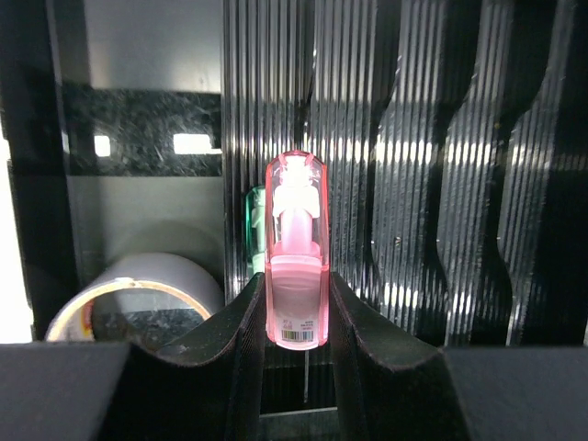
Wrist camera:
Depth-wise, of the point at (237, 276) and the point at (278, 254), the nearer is the point at (278, 254).
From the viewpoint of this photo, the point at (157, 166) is 7.8 in away.
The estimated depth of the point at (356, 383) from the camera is 2.6 in.
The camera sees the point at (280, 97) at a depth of 7.7 in.
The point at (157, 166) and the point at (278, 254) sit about 4.1 in from each other.
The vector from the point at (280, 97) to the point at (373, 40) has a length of 2.4 in.
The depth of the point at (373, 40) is 7.8 in.
